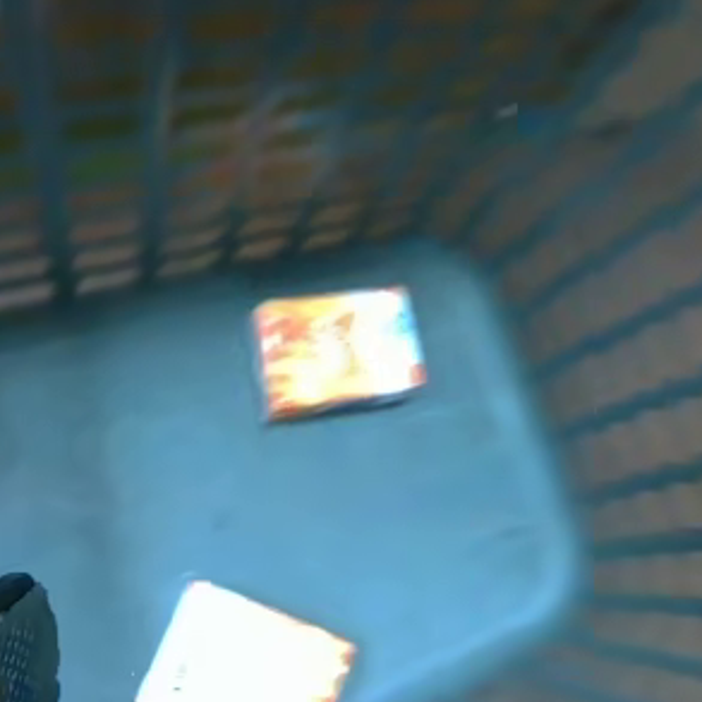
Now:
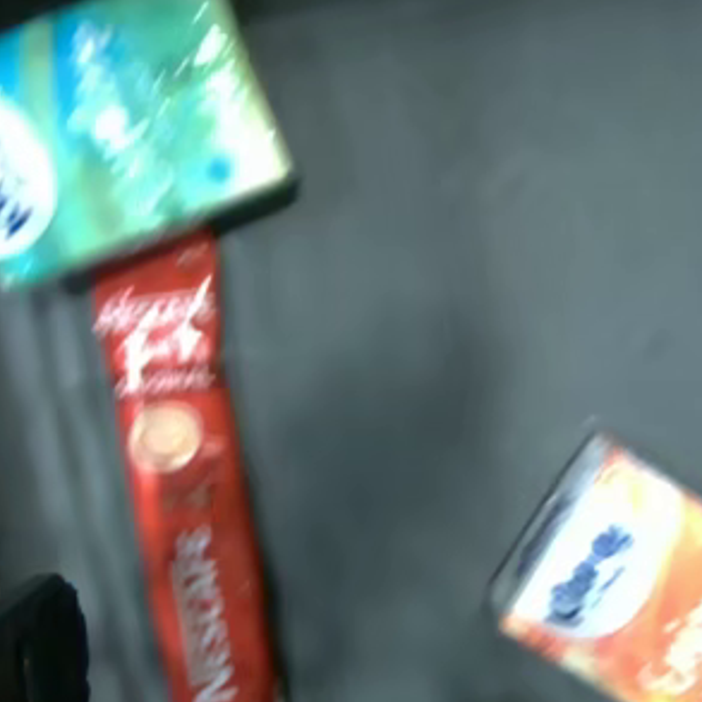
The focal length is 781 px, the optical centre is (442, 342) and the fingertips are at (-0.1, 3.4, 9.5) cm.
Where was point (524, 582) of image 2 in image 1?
[155, 682]
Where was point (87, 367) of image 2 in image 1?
out of view
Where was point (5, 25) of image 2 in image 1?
out of view
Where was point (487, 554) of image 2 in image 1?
[132, 674]
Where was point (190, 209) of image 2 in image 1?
out of view
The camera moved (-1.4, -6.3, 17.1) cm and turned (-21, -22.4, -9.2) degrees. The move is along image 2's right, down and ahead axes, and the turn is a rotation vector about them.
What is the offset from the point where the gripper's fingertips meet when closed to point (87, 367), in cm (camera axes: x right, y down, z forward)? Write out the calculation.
Same point in image 1: out of view, so can't triangulate
Depth by eye ≈ 20.6 cm
Right of the camera = (x - centre x) · depth / focal length = (87 - 442) · 20.6 / 781 = -9.4 cm
Down from the camera = (y - centre y) · depth / focal length = (367 - 342) · 20.6 / 781 = 0.7 cm
Offset = (right, down, depth) - fingertips = (-9.4, 0.7, 20.6) - (-0.1, 3.4, 9.5) = (-9.3, -2.7, 11.1) cm
Between the fingers? no
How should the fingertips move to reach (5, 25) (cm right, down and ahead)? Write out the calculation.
Same point in image 1: out of view, so can't triangulate
Depth by eye ≈ 18.9 cm
Right of the camera ≈ -10.7 cm
Down from the camera ≈ -7.8 cm
Offset = (right, down, depth) - fingertips = (-10.7, -7.8, 18.9) - (-0.1, 3.4, 9.5) = (-10.6, -11.2, 9.4) cm
Between the fingers? no
